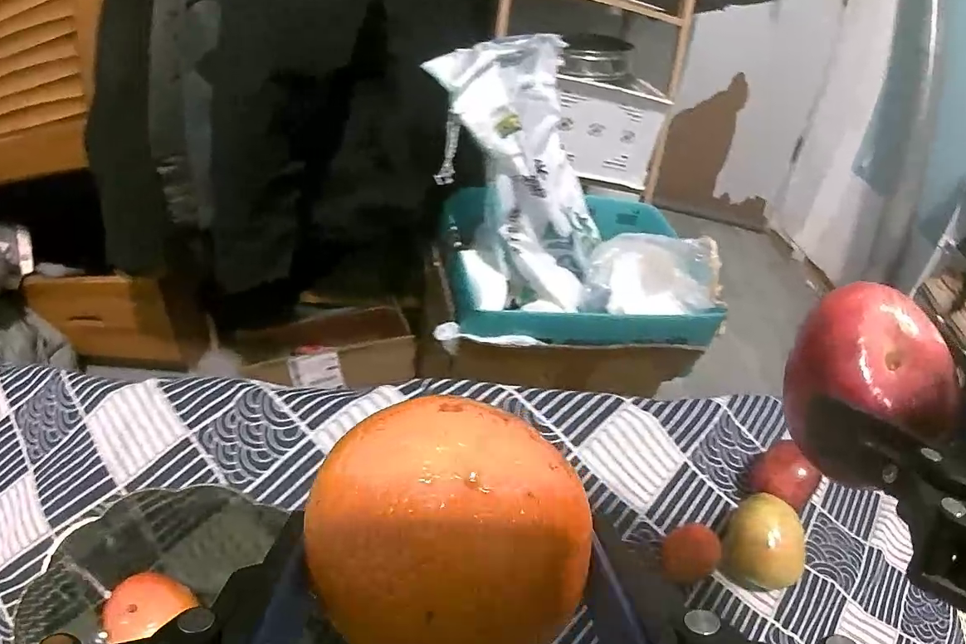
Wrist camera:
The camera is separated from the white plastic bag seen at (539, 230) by 0.59 m.
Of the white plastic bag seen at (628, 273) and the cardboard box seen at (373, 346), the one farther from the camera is the cardboard box.
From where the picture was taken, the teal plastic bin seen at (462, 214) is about 0.67 m away.
